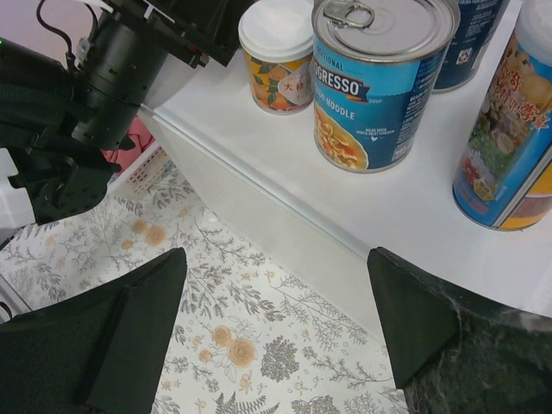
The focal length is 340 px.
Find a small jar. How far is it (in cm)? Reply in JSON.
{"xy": [274, 29], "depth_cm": 26.1}
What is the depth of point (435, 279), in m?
0.103
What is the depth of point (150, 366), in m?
0.108
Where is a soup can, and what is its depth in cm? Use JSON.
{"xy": [380, 49], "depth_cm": 19.2}
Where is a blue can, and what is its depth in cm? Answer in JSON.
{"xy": [479, 15], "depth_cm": 22.4}
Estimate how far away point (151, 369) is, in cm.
10.9
